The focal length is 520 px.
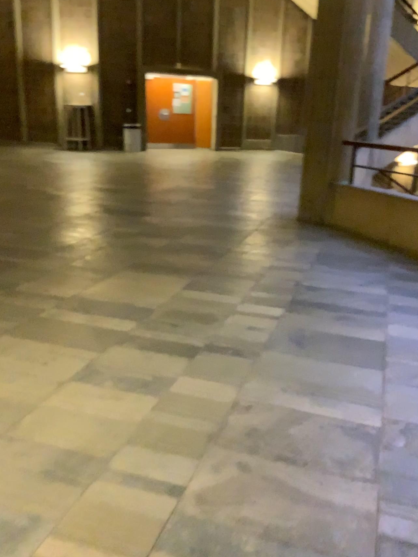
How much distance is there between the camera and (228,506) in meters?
1.65

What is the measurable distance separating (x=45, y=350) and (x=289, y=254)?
245 centimetres

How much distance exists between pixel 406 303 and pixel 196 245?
76.5 inches

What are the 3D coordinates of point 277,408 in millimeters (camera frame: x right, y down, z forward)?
(287, 546, 2201)

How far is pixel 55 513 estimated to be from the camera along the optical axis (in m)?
1.61

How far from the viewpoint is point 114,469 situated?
1813 mm

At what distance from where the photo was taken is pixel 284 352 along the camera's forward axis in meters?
2.71

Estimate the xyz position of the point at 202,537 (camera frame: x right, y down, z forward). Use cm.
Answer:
(-2, 75, 152)

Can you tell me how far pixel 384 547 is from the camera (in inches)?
59.4

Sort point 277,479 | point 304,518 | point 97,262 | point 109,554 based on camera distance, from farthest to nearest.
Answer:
point 97,262 → point 277,479 → point 304,518 → point 109,554

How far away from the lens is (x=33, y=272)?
388 cm

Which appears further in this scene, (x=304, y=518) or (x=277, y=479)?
(x=277, y=479)

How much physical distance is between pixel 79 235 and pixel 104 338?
2.26 metres

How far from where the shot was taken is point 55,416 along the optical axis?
212 cm

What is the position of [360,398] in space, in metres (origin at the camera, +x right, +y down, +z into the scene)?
(0.66, 0.53, 2.29)

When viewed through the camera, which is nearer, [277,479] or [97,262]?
[277,479]

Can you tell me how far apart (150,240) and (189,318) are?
1818mm

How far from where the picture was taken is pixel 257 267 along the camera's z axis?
4.13 meters

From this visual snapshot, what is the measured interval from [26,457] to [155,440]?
46 centimetres

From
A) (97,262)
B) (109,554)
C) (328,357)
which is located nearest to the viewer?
(109,554)

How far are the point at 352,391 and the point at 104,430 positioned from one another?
1098 mm

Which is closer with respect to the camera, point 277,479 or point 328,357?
point 277,479

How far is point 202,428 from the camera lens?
205 cm
